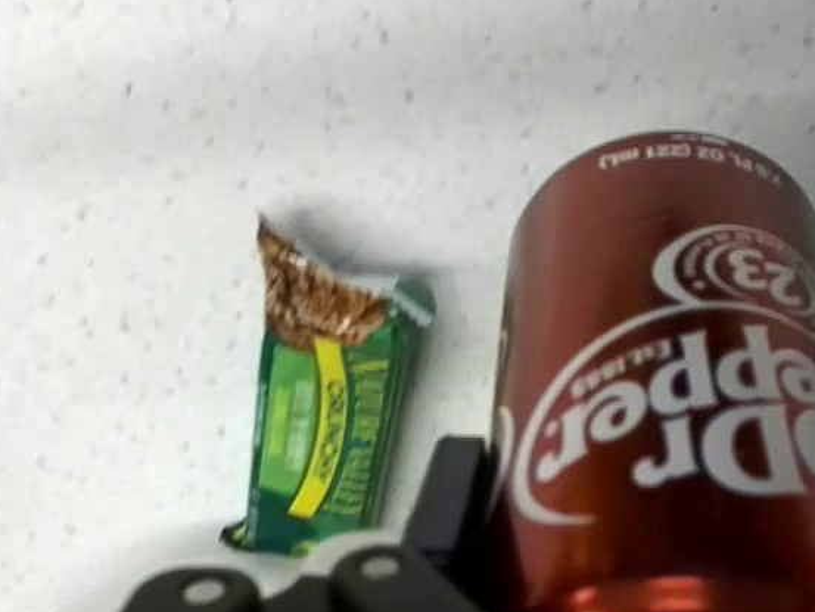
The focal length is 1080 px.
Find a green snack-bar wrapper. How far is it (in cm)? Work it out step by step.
Location: (347, 320)
Endpoints: (259, 385), (403, 403)
Apparent span = √((403 - 259)² + (403 - 385)²) = 145 px
Real span ≈ 4.3 cm
Depth = focal length · real span / apparent span = 1080 · 4.3 / 145 = 32.0 cm
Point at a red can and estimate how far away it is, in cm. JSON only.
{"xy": [687, 490], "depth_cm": 13.0}
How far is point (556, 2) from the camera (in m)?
0.272
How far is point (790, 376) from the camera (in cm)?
14.3
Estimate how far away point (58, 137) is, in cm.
30.5
